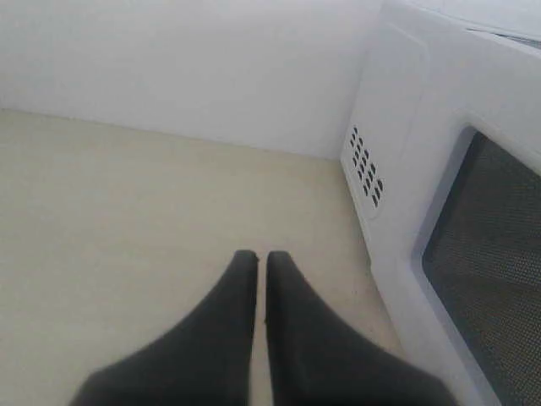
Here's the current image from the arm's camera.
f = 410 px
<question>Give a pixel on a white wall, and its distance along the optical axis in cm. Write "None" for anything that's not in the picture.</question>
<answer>187,59, 61.4 cm</answer>
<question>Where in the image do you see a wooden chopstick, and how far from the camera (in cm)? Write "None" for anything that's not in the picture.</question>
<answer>None</answer>
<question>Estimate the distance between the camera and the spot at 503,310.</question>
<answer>It's about 25.8 cm away.</answer>
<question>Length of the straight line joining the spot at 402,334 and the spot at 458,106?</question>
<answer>It's about 19.8 cm.</answer>
